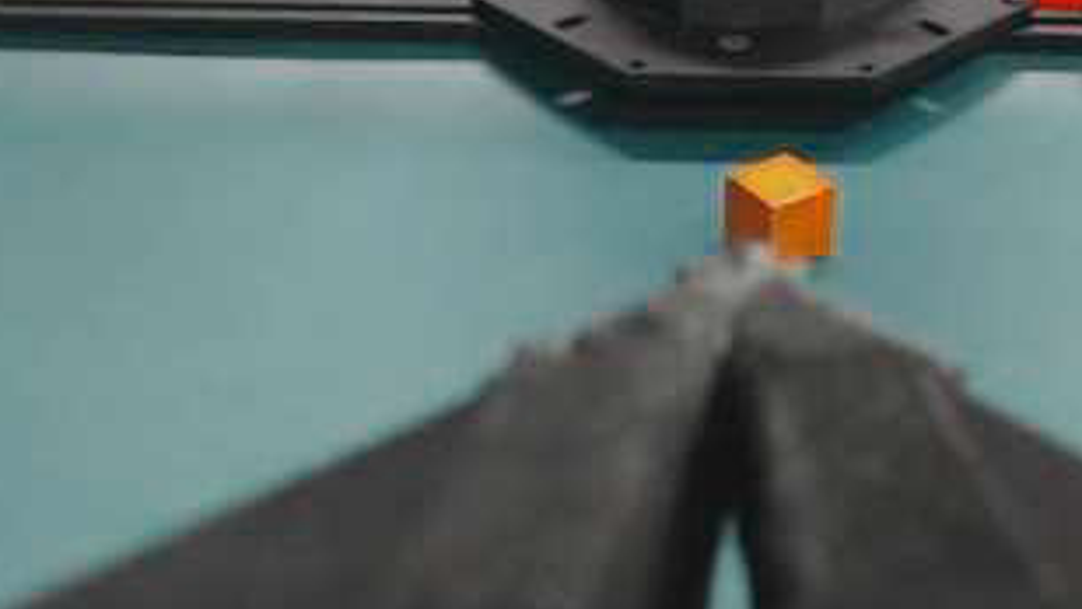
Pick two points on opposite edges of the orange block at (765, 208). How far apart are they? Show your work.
Real size ≈ 3.4 cm
Edges: (726, 208), (835, 208)
Apparent size = 835 - 726 = 109 px
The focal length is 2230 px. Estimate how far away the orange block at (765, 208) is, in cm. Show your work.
Depth = focal length * real size / apparent size = 2230 * 3.4 / 109 = 69.6 cm
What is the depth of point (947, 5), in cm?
82.3
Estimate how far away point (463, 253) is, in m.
0.707
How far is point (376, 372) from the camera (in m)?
0.648
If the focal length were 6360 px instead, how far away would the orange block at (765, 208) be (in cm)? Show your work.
Depth = focal length * real size / apparent size = 6360 * 3.4 / 109 = 198.4 cm
